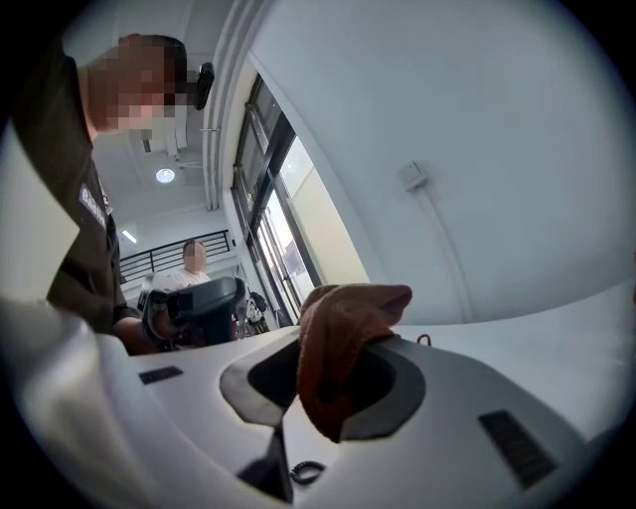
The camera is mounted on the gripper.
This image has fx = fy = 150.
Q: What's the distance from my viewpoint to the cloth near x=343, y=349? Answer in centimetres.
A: Estimated at 7.2 centimetres.
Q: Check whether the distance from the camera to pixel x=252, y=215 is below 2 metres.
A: no
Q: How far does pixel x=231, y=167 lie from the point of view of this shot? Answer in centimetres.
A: I'd estimate 322.7 centimetres.
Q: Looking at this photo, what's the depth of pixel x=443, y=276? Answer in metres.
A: About 0.423 metres from the camera.
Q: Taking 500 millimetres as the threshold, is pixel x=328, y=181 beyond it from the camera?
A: yes
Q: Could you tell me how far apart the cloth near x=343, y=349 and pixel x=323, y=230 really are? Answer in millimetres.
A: ~1310 millimetres
